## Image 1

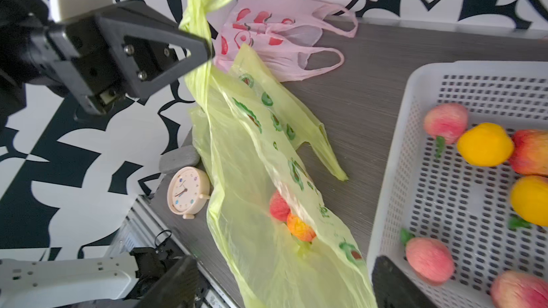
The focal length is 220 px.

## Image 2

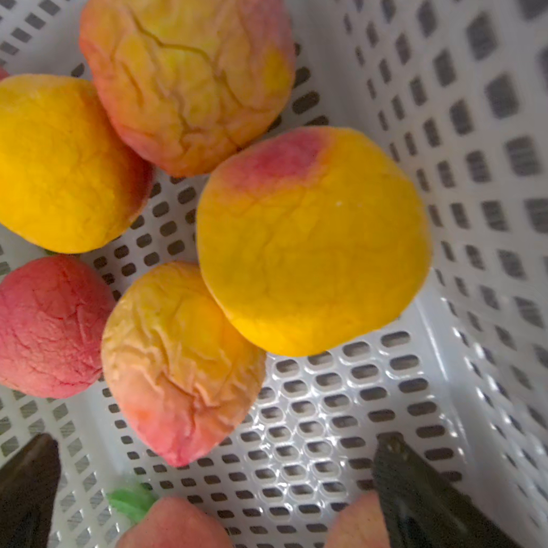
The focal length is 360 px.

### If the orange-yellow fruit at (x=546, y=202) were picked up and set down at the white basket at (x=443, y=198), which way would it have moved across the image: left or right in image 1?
left

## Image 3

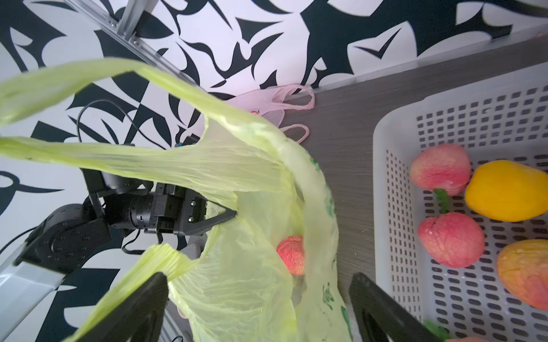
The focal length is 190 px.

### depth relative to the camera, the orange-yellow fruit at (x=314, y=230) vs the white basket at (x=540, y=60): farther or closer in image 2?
farther

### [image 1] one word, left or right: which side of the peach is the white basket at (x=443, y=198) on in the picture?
left

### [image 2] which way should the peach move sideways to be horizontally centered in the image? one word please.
right

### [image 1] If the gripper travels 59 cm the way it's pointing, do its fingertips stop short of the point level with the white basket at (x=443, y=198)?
no

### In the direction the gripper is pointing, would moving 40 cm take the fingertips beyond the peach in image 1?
yes

